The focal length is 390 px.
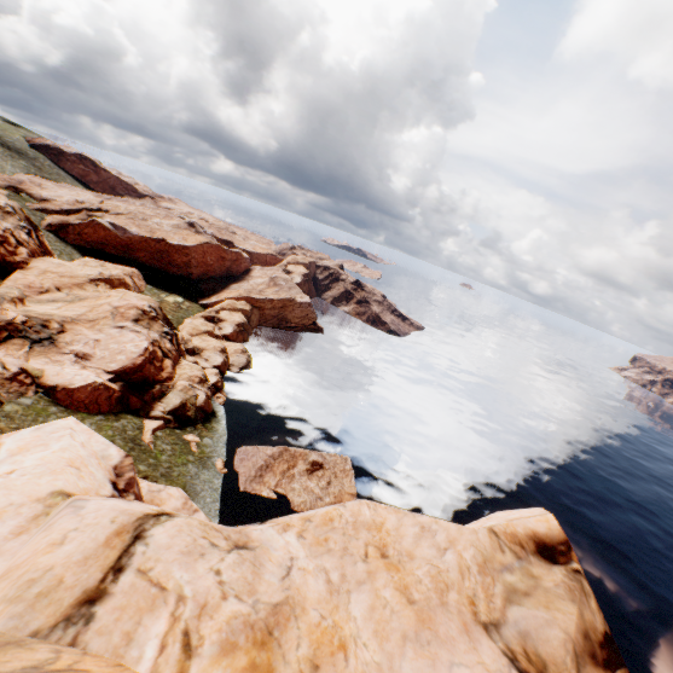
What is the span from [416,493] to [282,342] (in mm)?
41244

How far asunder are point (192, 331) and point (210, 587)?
55.7 m

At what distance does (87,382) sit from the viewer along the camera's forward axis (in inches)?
1424

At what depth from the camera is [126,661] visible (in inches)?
231

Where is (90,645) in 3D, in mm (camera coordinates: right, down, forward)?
(-3780, 4775, 5908)

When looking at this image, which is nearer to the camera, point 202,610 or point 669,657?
point 202,610

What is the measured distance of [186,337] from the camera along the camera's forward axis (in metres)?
56.4

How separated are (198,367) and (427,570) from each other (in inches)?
1660

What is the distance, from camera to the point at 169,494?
1084 inches

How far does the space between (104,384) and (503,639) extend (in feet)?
125

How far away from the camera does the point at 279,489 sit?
1544 inches

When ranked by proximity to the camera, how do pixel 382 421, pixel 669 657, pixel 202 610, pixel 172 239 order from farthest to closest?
pixel 172 239
pixel 382 421
pixel 669 657
pixel 202 610

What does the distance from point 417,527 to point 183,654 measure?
7927mm

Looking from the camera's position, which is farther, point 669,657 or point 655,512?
point 655,512

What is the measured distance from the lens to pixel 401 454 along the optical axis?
5280cm

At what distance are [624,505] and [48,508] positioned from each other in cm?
7719

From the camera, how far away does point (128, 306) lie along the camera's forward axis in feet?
152

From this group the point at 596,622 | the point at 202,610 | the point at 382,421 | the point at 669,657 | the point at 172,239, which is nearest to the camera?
the point at 202,610

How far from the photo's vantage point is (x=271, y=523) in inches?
453

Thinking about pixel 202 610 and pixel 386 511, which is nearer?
pixel 202 610

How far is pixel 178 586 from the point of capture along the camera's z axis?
734 cm

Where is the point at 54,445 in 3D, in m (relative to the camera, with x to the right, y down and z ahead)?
(-8.88, 3.49, 12.47)

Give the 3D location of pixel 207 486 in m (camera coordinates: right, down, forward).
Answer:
(-12.08, 14.19, 36.27)
